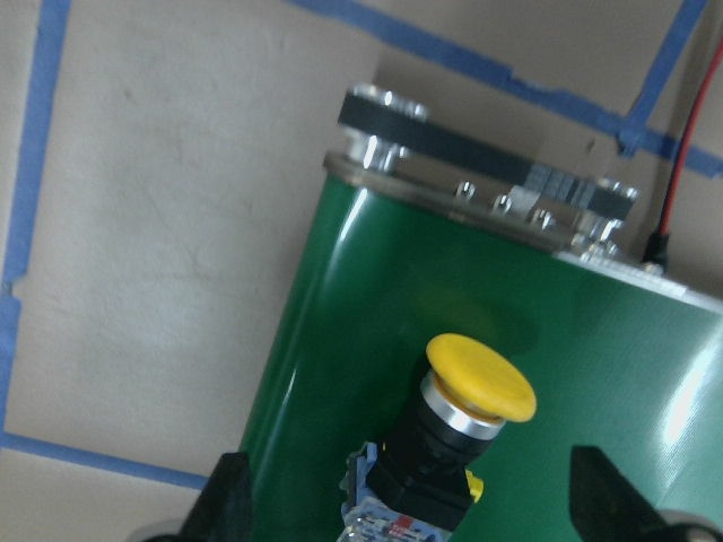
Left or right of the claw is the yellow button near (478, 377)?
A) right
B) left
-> A) right
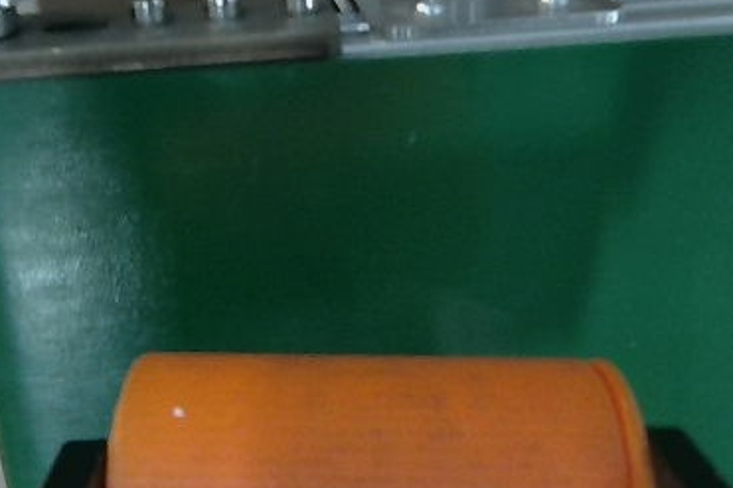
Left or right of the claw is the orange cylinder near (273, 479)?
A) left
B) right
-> A) left
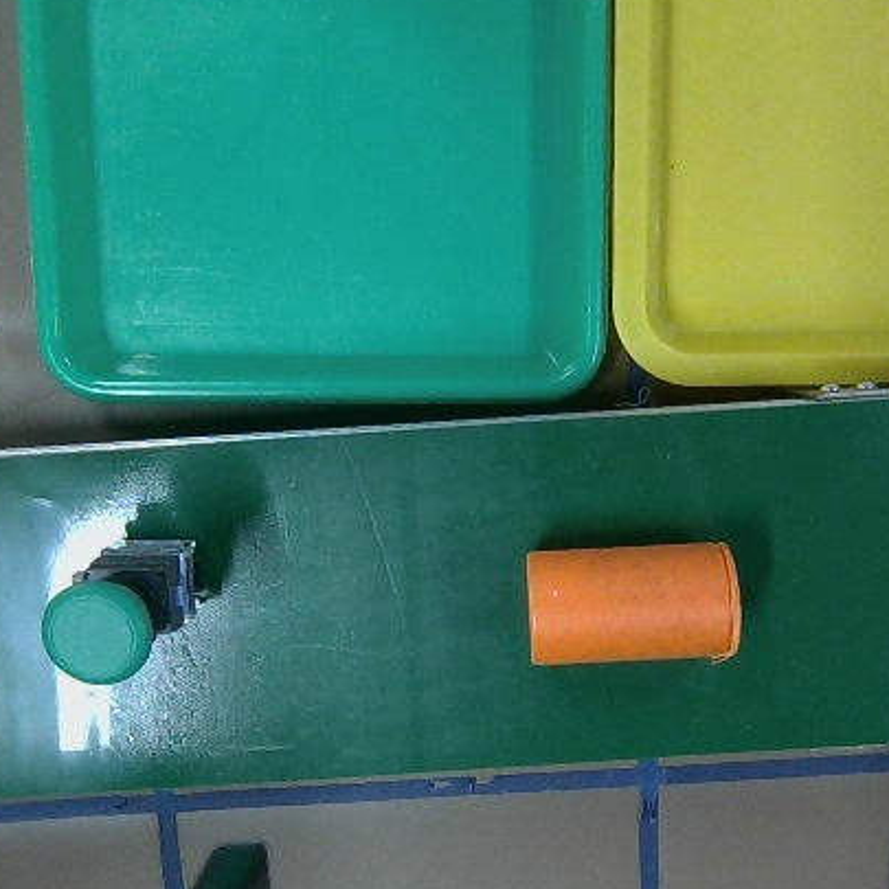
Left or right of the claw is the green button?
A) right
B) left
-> B) left
